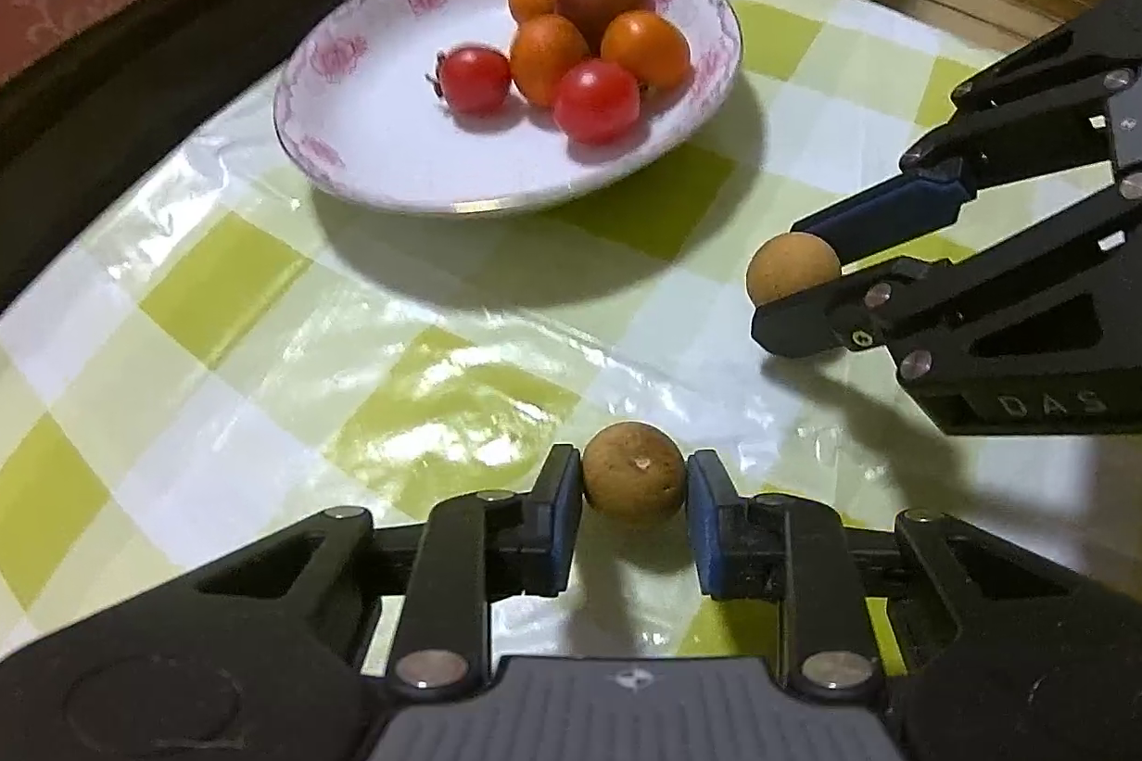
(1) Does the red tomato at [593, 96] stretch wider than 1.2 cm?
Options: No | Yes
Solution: Yes
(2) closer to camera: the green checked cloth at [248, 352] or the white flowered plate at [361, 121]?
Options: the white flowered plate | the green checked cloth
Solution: the green checked cloth
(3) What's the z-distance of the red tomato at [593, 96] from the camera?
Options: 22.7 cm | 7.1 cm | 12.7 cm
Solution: 22.7 cm
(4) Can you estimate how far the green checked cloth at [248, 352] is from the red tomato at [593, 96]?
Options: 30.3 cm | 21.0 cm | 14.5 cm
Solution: 14.5 cm
